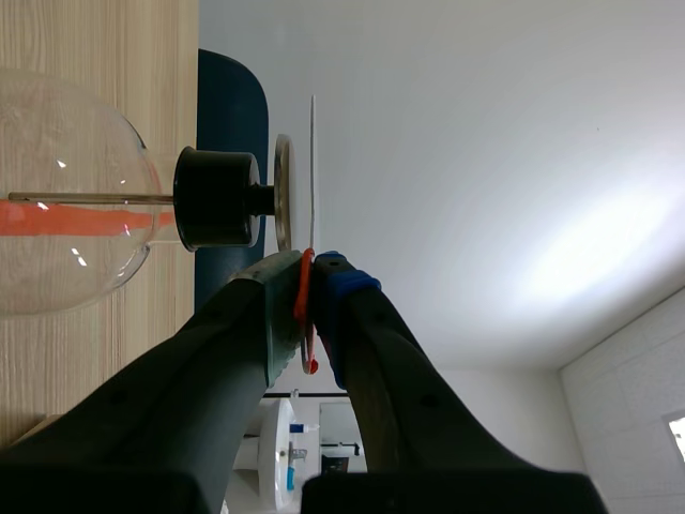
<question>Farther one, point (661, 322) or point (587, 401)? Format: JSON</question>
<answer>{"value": "point (587, 401)"}</answer>
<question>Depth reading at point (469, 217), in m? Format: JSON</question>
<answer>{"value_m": 1.44}</answer>
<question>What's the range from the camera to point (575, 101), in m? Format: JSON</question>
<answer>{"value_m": 1.06}</answer>
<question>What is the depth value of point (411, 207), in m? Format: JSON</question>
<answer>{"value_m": 1.39}</answer>
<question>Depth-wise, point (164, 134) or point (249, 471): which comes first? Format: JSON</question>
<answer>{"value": "point (164, 134)"}</answer>
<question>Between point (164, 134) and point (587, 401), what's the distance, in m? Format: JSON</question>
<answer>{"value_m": 2.67}</answer>
